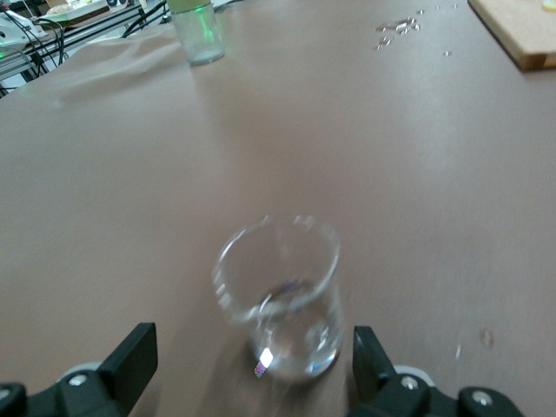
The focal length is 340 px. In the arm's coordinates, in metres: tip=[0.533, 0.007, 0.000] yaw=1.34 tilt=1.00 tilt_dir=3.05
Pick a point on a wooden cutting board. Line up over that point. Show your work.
Wooden cutting board: pixel (524, 28)
Spot straight below the gripper: (259, 335)
Error right in the picture ~ 0.294 m
Error up in the picture ~ 0.327 m
Picture right, in the arm's axes = (cos(yaw), sin(yaw)) = (cos(1.34), sin(1.34)) = (0.229, 0.973)
Picture up, in the arm's axes = (-sin(yaw), cos(yaw)) = (-0.973, 0.229)
Move = error right * picture right + error up * picture up = 0.294 * (0.229, 0.973) + 0.327 * (-0.973, 0.229) = (-0.251, 0.361) m
New position = tip + move = (0.533, 0.007) + (-0.251, 0.361) = (0.282, 0.368) m
Length of the move = sqrt((-0.251)**2 + 0.361**2) = 0.440 m
Lined up before the move (within 0.02 m)? 0.440 >= 0.02, so no
